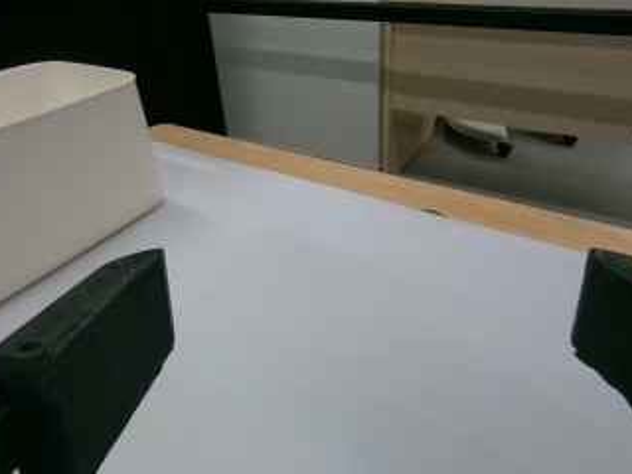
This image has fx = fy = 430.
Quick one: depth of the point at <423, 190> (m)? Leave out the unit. 0.546
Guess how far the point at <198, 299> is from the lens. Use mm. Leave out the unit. 384
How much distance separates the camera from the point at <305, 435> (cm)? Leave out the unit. 27.4
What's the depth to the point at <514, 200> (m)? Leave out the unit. 1.601
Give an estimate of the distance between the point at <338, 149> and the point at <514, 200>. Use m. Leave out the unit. 0.713
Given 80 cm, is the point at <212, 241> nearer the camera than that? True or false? true
